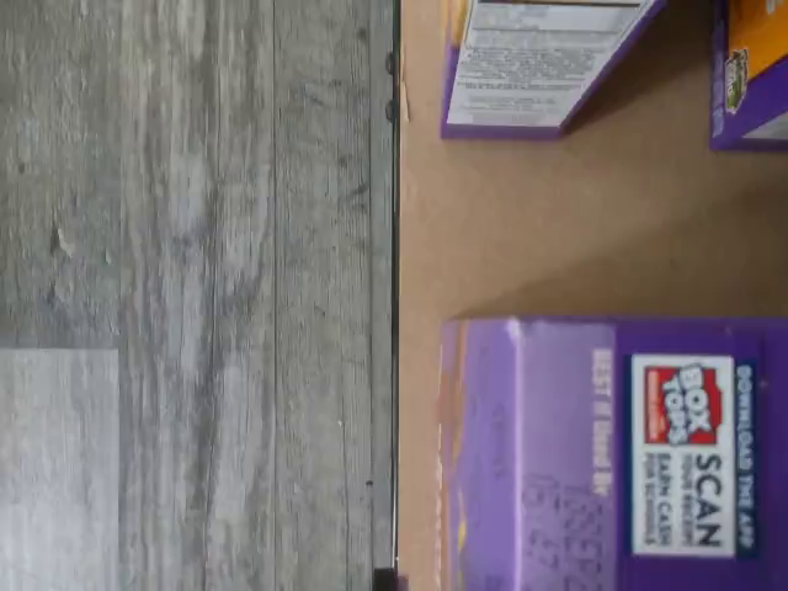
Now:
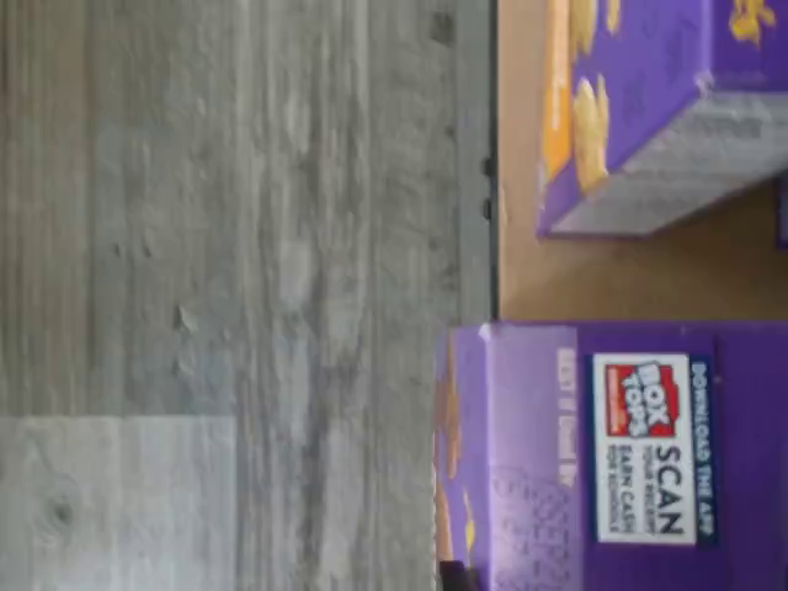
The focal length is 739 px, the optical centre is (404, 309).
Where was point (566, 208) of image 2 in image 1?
[449, 73]
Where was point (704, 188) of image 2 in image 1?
[588, 21]
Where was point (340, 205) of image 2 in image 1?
[237, 115]
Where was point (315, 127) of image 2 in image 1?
[210, 28]
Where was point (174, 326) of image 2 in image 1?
[50, 250]
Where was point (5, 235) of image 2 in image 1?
out of view
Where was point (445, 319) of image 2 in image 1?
[354, 243]
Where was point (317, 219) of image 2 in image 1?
[211, 131]
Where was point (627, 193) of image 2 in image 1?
[502, 33]
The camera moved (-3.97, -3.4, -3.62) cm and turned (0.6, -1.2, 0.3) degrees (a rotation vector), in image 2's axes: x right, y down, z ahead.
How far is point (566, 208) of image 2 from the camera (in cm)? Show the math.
In image 1: (449, 73)
Lens distortion: small
Without the rotation = (449, 73) rotated by (-0.6, 1.2, -0.3) degrees = (463, 81)
Disparity in y = 81 - 208 = -127 px
Pixels from centre = 81 - 309 = -228 px
Depth = (focal length * move down - pixels from centre * move ahead) / disparity = (739 * (-3.4) - (-228) * (-3.62)) / (-127) = (-2512.6 - 825.36) / (-127) = -3337.96 / (-127) = 26.3 cm
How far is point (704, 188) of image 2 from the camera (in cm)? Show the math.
In image 1: (588, 21)
Lens distortion: small
Without the rotation = (588, 21) rotated by (-0.6, 1.2, -0.3) degrees = (602, 27)
Disparity in y = 27 - 188 = -161 px
Pixels from centre = 27 - 309 = -282 px
Depth = (focal length * move down - pixels from centre * move ahead) / disparity = (739 * (-3.4) - (-282) * (-3.62)) / (-161) = (-2512.6 - 1020.84) / (-161) = -3533.44 / (-161) = 21.9 cm
